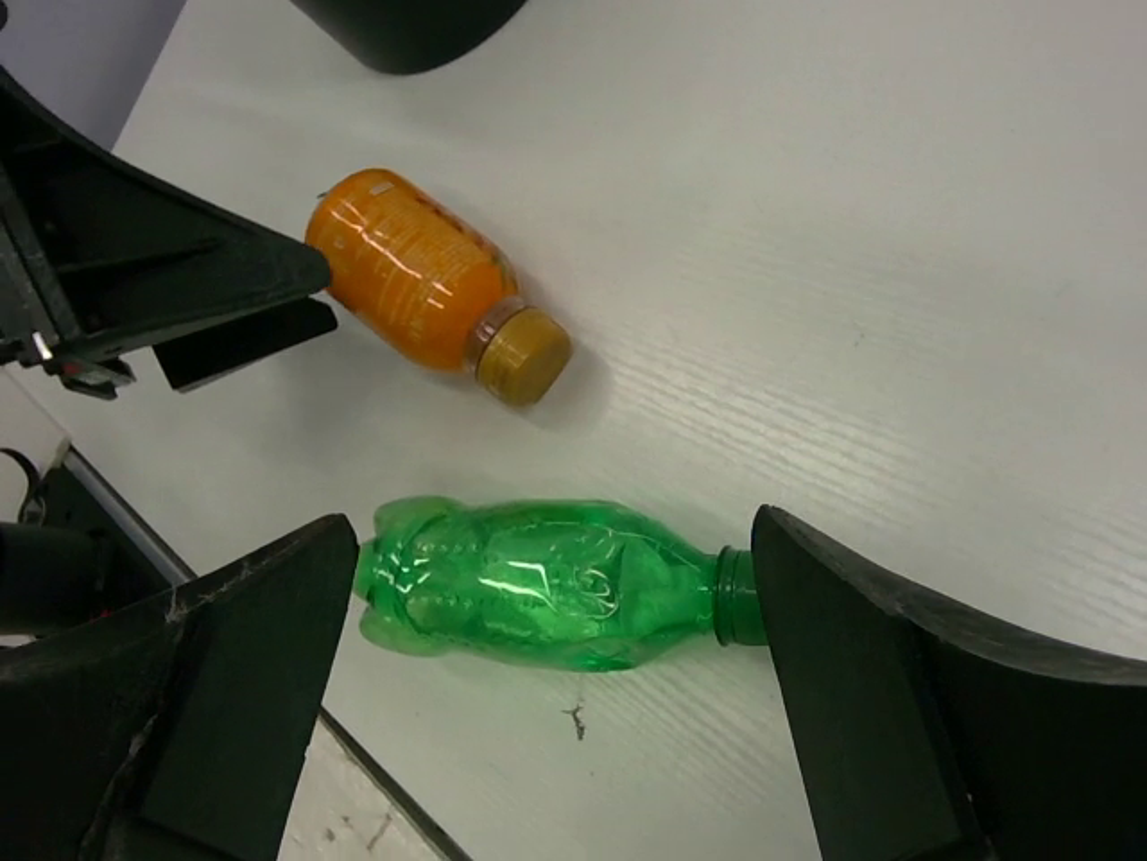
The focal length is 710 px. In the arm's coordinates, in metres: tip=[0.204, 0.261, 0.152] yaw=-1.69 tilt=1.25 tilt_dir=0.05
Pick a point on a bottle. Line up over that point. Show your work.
Bottle: at (586, 587)
Going straight down, the gripper lands at: (702, 580)
Error right in the image ~ -0.036 m
Error up in the image ~ 0.000 m
Image right, in the arm's axes = (cos(yaw), sin(yaw)) = (cos(-1.69), sin(-1.69)) = (-0.119, -0.993)
Image up, in the arm's axes = (-sin(yaw), cos(yaw)) = (0.993, -0.119)
Move = error right * image right + error up * image up = -0.036 * (-0.119, -0.993) + 0.000 * (0.993, -0.119) = (0.004, 0.036) m
Goal = tip + move = (0.204, 0.261) + (0.004, 0.036) = (0.208, 0.297) m
Length of the move = sqrt(0.004**2 + 0.036**2) = 0.036 m
Lined up before the move (within 0.02 m)? 0.036 >= 0.02, so no
